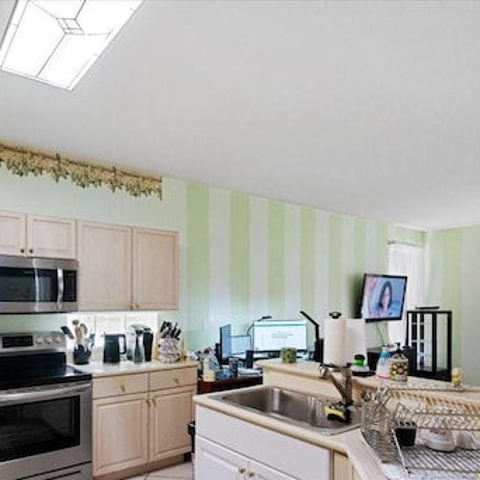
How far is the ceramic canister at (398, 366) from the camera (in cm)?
193.3
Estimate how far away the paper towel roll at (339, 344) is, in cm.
202.3
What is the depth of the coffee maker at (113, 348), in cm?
341.4
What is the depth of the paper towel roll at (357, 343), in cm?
202.5
